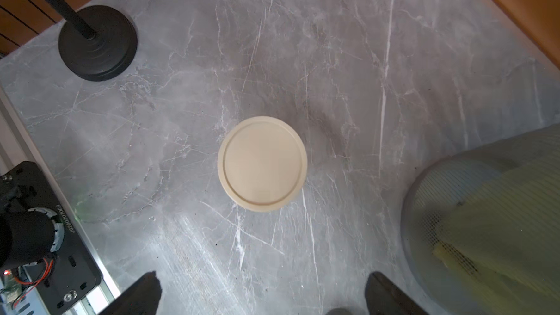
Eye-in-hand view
> To point the jaws dead-on at the black stand located at (97, 38), how much should they move horizontally and vertically in the end effector's frame?
257 mm left; 101 mm up
> How far ahead of the fingertips is the black stand located at (97, 38), measured along the gripper's pointing direction?
around 305 mm
